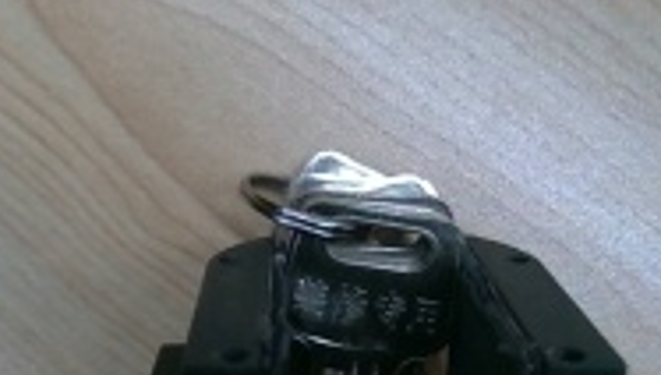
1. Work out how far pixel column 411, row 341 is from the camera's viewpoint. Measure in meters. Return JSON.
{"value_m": 0.091}
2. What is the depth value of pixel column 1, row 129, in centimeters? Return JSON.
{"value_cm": 11.7}
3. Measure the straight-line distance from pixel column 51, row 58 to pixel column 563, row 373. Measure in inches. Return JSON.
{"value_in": 3.4}
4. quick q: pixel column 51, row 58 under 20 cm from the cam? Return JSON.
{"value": true}
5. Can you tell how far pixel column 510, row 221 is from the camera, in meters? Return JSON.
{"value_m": 0.118}
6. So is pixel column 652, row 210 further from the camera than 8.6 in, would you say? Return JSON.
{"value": false}
